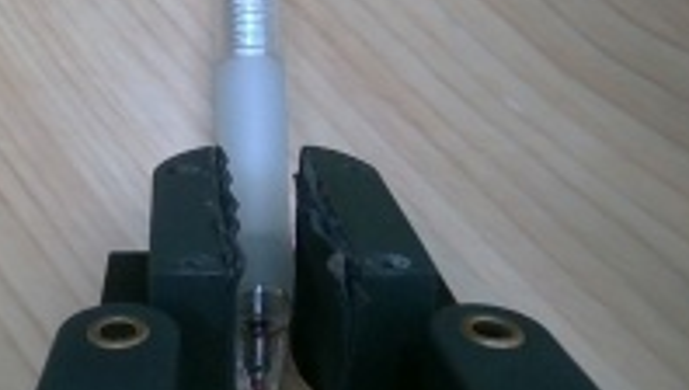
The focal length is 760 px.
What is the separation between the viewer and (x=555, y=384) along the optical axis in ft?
0.22

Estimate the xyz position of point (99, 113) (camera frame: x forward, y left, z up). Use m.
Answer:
(0.123, 0.041, 0.014)

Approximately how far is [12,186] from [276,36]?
0.168 feet

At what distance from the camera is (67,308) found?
10.7 cm

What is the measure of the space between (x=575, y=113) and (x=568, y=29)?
0.72 inches

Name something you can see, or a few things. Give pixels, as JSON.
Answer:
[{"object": "clear pen", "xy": [248, 47]}]

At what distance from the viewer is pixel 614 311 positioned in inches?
4.77

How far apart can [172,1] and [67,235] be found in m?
0.05

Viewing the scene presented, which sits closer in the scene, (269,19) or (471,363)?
(471,363)

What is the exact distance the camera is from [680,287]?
12.5cm

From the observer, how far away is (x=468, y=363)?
0.227 ft

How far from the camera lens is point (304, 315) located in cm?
8.7

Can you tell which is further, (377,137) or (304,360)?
(377,137)

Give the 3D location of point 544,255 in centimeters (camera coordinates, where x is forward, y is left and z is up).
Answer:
(12.4, -2.9, -0.9)

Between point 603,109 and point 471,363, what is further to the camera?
point 603,109

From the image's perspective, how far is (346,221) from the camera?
8.3cm

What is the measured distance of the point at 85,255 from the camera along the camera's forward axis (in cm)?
11.1

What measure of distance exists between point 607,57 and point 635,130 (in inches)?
0.60
